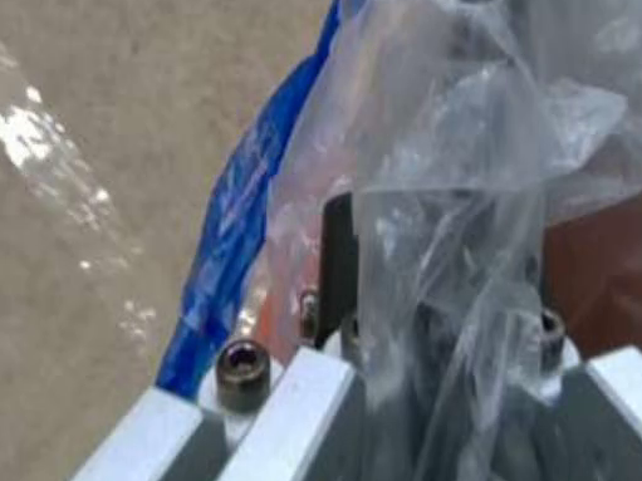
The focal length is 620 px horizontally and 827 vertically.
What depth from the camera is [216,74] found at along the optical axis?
0.57 m

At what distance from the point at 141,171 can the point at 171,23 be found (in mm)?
129

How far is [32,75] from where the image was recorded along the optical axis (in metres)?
0.54

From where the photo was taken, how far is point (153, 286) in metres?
0.48

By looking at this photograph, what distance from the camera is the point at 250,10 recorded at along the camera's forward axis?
23.72 inches

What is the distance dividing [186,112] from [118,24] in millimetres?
100

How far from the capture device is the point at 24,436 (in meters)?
0.43

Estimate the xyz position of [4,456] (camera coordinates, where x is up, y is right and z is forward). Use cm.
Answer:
(-10.7, -20.8, 42.7)

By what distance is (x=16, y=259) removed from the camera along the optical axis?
0.48 m

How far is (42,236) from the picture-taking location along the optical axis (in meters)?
0.49

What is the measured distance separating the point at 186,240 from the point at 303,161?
372 millimetres

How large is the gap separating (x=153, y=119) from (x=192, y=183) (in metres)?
0.06

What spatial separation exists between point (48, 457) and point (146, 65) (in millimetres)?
264

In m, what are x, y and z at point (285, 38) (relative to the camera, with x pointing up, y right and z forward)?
(0.149, -0.032, 0.596)

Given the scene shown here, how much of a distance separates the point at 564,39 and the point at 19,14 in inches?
22.47

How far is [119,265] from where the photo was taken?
1.595 ft

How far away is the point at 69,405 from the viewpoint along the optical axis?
0.44 m

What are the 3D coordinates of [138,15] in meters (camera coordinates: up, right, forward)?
(0.160, -0.171, 0.583)
